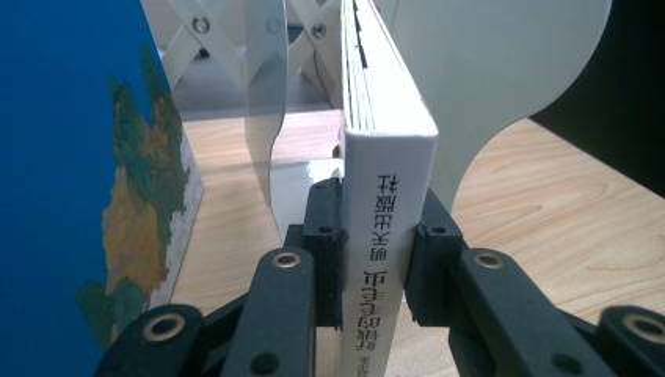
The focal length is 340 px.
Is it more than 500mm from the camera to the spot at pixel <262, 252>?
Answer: no
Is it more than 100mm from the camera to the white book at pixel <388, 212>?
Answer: no
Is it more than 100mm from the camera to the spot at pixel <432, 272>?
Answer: no
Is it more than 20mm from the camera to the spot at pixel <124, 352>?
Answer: yes
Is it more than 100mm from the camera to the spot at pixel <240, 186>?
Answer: yes
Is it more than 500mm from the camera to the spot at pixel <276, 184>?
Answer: no
